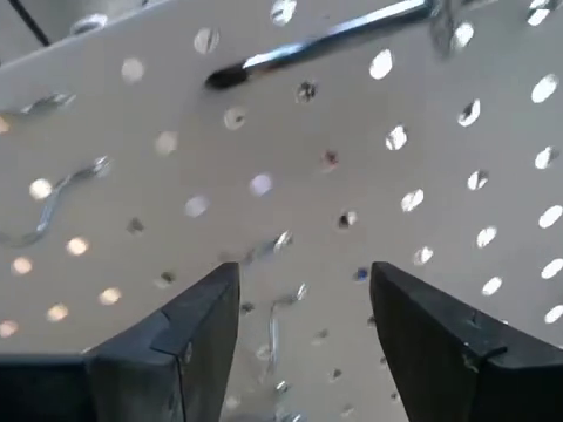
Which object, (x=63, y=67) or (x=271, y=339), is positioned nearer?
(x=63, y=67)

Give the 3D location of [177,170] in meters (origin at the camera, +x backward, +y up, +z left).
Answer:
(-0.133, 0.014, 0.036)

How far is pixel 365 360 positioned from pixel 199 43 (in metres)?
0.148

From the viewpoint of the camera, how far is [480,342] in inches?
2.46

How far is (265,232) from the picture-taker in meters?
0.145

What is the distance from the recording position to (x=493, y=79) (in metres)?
0.132

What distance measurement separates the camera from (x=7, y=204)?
0.131m

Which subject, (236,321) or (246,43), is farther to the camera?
(246,43)

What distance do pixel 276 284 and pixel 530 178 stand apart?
108 millimetres

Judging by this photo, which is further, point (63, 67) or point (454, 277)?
point (454, 277)

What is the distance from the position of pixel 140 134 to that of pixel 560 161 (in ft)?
0.511

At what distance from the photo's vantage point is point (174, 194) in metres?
0.136

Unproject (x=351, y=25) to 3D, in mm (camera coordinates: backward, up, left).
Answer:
(-120, 59, -22)

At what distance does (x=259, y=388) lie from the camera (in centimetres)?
17.5

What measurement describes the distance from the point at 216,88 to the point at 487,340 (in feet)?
0.335

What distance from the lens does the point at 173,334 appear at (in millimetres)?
64

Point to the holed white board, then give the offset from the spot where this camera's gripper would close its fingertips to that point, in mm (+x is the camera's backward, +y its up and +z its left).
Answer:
[485, 141], offset (-31, 46, -67)

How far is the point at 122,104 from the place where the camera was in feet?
0.399
